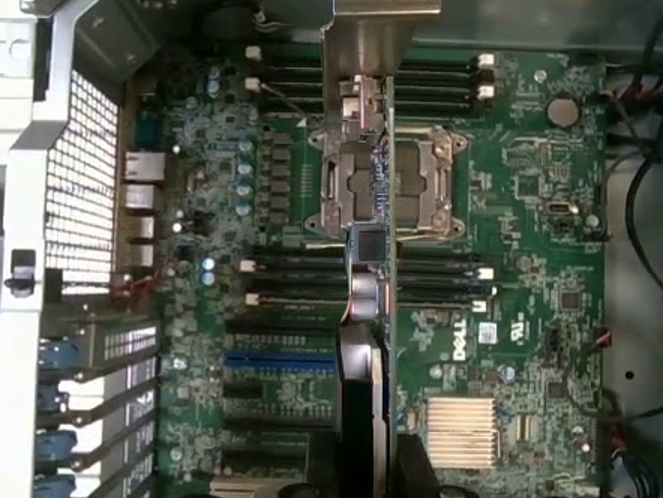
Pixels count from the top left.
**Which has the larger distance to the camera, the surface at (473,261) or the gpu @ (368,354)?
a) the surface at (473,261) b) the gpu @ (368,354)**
a

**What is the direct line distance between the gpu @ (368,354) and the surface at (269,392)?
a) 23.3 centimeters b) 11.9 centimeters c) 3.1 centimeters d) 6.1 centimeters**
a

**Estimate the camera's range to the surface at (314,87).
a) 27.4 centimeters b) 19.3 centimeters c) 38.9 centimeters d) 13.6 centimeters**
c

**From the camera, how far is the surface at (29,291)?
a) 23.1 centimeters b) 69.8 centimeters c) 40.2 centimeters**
a

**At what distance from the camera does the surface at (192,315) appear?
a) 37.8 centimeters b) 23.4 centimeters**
a

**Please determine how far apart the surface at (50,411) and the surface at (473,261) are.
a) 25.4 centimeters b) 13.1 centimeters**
a

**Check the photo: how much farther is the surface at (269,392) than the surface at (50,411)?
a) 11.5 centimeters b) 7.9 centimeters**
a

